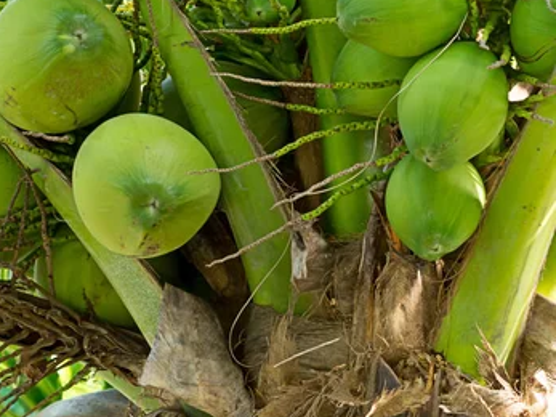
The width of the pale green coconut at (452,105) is 0.14 metres.
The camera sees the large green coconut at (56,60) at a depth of 2.32 metres.
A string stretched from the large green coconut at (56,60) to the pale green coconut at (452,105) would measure 0.57 metres.
